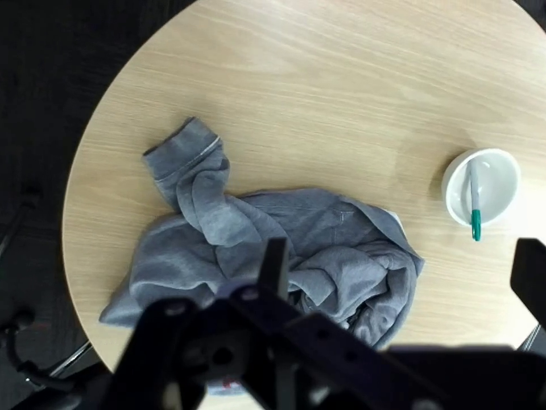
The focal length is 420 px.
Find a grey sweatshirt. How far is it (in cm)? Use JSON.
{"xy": [356, 263], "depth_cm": 64.0}
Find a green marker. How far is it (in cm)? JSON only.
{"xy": [470, 165], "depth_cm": 68.3}
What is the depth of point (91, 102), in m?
1.241
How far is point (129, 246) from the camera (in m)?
0.625
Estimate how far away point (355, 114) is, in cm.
62.8
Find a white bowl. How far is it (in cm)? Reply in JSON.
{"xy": [497, 167], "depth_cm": 67.8}
